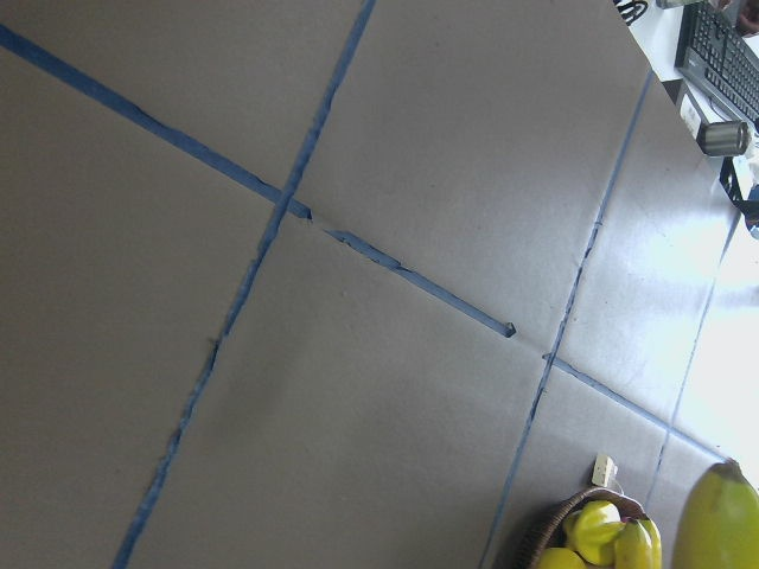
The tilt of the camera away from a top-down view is 41 deg.
